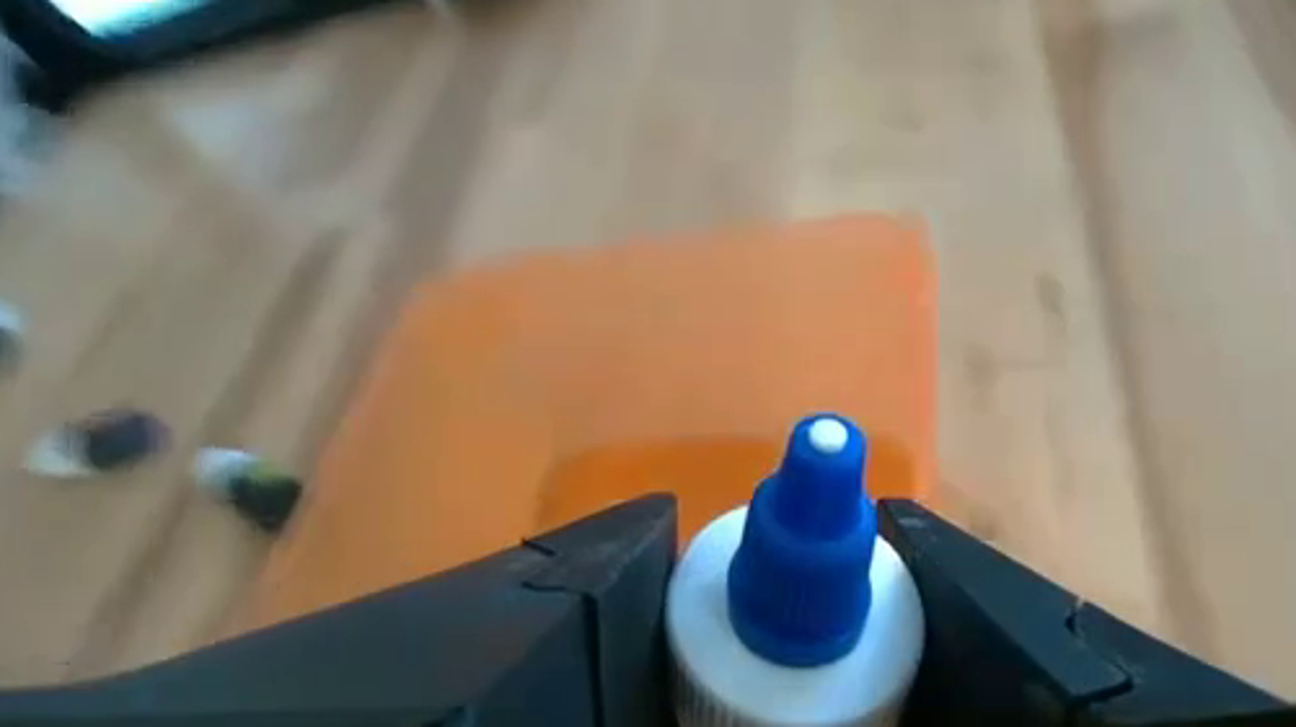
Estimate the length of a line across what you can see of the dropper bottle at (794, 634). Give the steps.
Real size ≈ 2.5 cm
Edges: (665, 626), (918, 643)
Size in the image = √((918 - 665)² + (643 - 626)²) = 254 px
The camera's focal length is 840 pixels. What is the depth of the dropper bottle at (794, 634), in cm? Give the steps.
Depth = focal length × real size / size in the image = 840 × 2.5 / 254 = 8.3 cm
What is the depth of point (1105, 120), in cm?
26.4
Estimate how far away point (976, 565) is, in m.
0.083
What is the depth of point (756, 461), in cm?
22.6
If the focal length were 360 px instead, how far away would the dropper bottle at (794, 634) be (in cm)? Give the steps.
Depth = focal length × real size / size in the image = 360 × 2.5 / 254 = 3.5 cm
